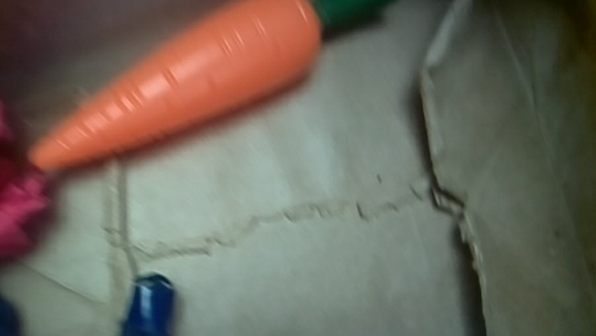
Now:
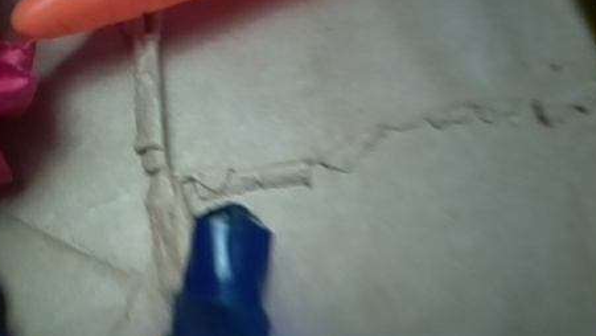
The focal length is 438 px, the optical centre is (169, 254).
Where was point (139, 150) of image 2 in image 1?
[106, 229]
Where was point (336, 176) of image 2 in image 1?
[225, 249]
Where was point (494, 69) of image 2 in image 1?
[334, 181]
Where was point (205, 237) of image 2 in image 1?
[137, 294]
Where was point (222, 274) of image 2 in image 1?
[145, 315]
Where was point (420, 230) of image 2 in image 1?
[274, 284]
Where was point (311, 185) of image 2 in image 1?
[209, 254]
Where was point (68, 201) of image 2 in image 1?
[62, 258]
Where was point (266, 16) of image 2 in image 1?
[189, 142]
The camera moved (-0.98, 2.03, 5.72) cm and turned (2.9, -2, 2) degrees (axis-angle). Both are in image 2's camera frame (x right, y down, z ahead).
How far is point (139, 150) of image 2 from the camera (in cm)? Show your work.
Match in image 1: (106, 229)
Lens distortion: small
Corrected for the turn = (106, 229) rotated by (-2.9, 2, -2) degrees = (121, 253)
Shift in y = 253 − 150 = 103 px
Pixels from centre = 253 − 254 = -1 px
Depth = (focal length × move down − pixels from centre × move ahead) / shift = (438 × 2.03 − (-1) × 5.72) / 103 = (889.14 − (-5.72)) / 103 = 894.86 / 103 = 8.7 cm
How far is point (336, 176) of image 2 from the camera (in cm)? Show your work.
Match in image 1: (225, 249)
Lens distortion: small
Corrected for the turn = (225, 249) rotated by (-2.9, 2, -2) degrees = (241, 269)
Shift in x = 241 − 336 = -95 px
Pixels from centre = 241 − 169 = 72 px
Depth = (focal length × move right − pixels from centre × move ahead) / shift = (438 × (-0.98) − 72 × 5.72) / (-95) = (-429.24 − 411.84) / (-95) = -841.08 / (-95) = 8.9 cm
